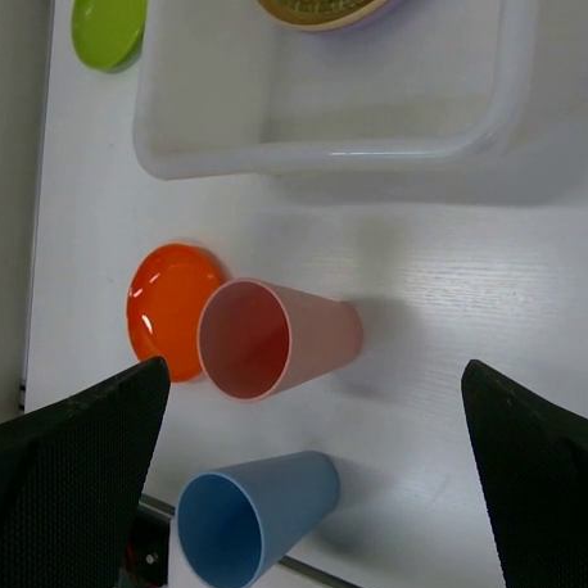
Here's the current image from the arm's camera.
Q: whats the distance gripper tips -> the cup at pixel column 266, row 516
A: 240 mm
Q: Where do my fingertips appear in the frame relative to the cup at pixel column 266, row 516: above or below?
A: above
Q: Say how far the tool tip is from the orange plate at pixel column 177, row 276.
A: 443 mm
